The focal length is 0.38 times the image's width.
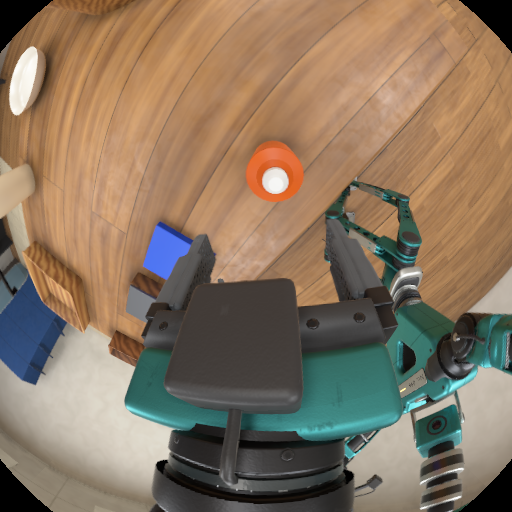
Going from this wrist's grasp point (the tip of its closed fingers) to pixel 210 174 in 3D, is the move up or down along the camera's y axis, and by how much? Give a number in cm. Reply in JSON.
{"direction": "up", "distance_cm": 13.7}

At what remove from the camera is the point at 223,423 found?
4.1 cm

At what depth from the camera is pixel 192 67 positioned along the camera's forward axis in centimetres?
20.7

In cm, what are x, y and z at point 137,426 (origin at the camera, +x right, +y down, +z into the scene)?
(-233.9, 336.5, 232.7)

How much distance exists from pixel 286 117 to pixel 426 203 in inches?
60.67

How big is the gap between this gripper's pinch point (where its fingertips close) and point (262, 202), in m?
0.223

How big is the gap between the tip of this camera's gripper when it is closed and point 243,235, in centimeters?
25.7

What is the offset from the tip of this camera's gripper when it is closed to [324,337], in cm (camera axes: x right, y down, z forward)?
(1.4, 4.0, -9.8)

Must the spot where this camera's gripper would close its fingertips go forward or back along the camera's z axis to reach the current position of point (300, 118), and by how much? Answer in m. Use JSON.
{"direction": "forward", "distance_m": 0.104}

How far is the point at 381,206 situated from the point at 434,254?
0.938 metres

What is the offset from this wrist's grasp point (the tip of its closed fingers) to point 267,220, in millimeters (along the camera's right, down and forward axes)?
(14, -58, 228)

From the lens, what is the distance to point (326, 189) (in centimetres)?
33.5

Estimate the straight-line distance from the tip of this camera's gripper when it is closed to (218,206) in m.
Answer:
0.245

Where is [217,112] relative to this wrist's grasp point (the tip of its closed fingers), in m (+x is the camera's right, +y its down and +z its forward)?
(-0.073, -0.226, 0.105)

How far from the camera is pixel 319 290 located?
171.6cm

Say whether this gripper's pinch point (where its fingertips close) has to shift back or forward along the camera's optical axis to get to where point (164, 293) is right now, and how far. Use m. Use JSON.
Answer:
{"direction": "back", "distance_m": 0.052}

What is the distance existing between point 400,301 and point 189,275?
2.088 feet

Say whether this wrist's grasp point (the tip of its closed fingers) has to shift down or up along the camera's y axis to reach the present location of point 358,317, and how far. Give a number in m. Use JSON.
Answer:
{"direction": "down", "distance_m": 0.035}

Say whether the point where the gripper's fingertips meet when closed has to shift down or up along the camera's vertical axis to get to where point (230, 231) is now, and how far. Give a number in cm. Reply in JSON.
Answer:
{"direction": "up", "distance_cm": 3.9}

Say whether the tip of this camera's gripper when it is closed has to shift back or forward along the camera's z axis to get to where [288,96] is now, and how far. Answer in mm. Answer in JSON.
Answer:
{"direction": "forward", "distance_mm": 82}
